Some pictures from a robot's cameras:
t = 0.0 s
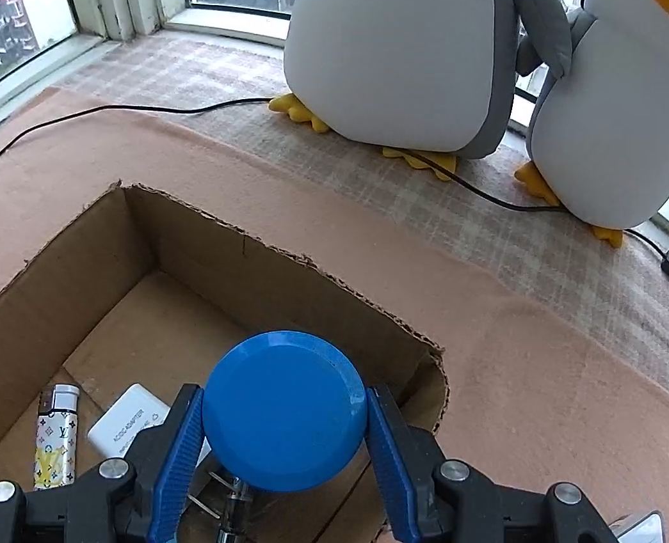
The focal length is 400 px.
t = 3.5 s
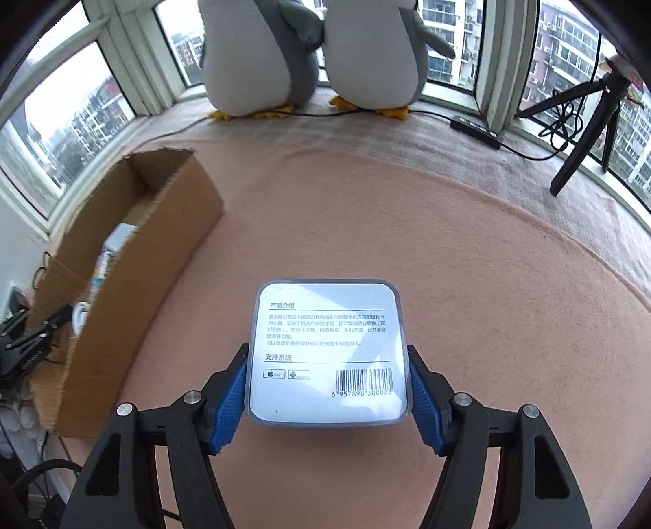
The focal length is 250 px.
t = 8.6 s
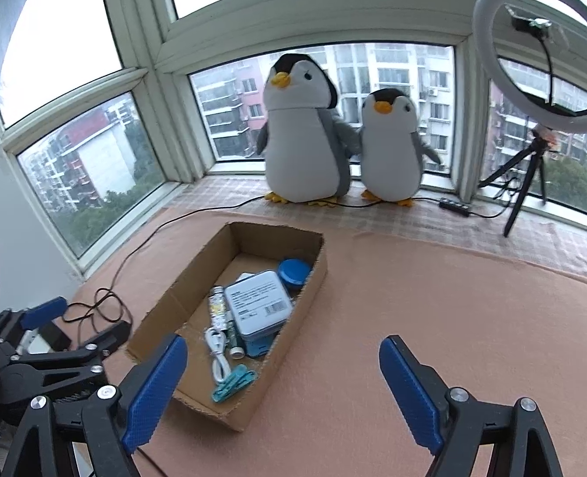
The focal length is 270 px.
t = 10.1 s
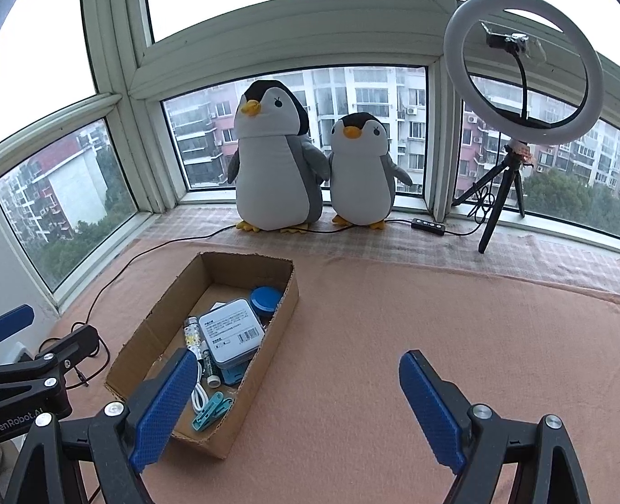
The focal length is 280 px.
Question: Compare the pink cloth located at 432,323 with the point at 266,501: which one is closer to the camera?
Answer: point at 266,501

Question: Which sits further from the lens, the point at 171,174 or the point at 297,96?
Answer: point at 171,174

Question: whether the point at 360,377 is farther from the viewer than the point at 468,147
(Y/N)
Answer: N

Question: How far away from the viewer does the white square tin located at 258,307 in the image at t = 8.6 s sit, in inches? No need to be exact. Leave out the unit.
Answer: 12

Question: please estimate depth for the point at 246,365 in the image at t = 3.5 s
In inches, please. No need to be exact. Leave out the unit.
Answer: 4

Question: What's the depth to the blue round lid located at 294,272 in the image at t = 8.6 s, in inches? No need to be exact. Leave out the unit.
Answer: 14

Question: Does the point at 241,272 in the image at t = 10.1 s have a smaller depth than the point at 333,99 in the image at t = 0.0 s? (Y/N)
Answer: N

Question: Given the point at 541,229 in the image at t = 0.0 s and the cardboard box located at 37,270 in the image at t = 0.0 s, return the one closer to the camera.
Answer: cardboard box located at 37,270 in the image at t = 0.0 s

